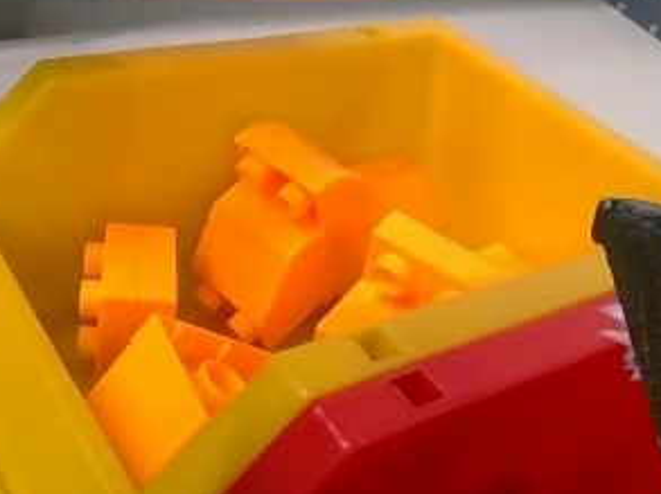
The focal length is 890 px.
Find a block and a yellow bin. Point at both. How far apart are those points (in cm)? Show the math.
Block: pixel (129, 271), depth ≈ 22.2 cm
Yellow bin: pixel (98, 138), depth ≈ 22.5 cm
Difference across the image ≈ 3.4 cm
Depth difference = 22.5 − 22.2 = 0.3 cm
Total distance = √(difference across the image² + depth difference²) = √(3.4² + 0.3²) = 3.4 cm
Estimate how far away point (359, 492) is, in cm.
13.8
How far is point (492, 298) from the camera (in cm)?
17.0
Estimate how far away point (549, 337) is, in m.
0.163
